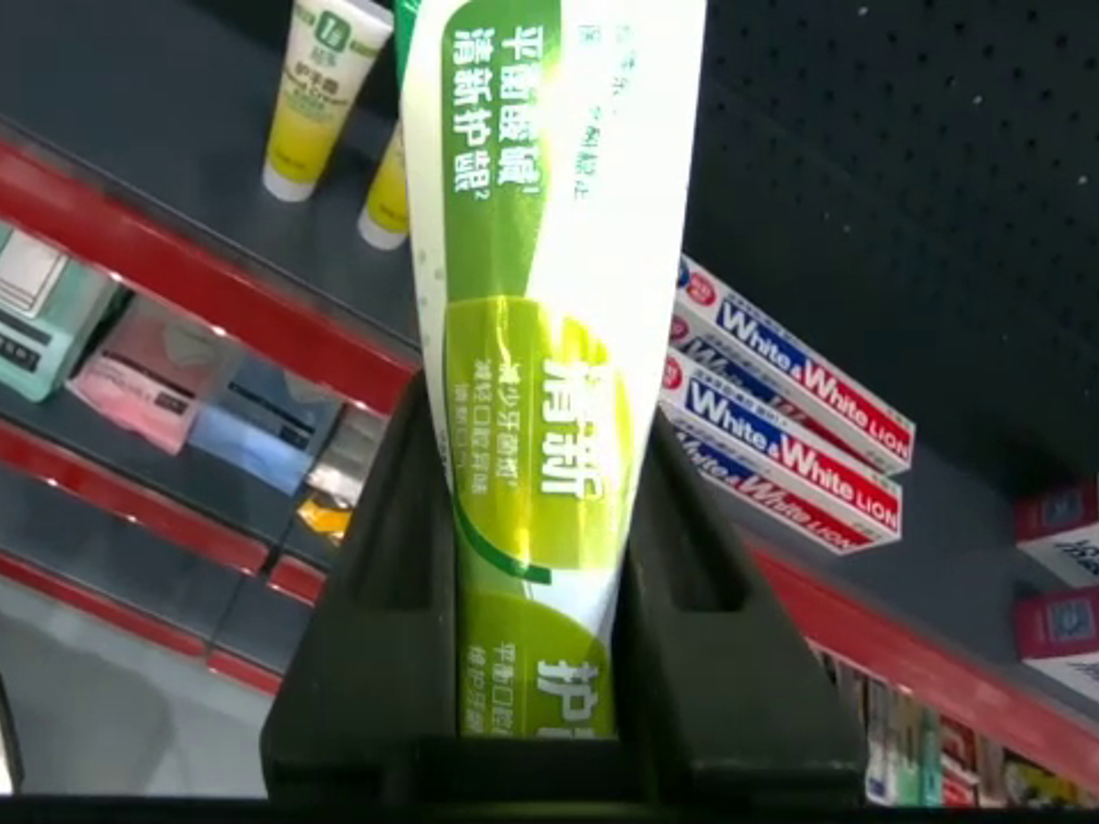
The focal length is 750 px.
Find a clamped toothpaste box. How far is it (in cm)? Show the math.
Position in the image: (752, 449)
Edges: (749, 500), (796, 424)
Size in pixels = sqrt((796 - 749)^2 + (500 - 424)^2) = 89 px
Physical size: about 5.1 cm
Depth = focal length * physical size / size in pixels = 750 * 5.1 / 89 = 43.0 cm
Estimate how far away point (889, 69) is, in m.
0.503
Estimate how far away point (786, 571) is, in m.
0.445
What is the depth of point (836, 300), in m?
0.585
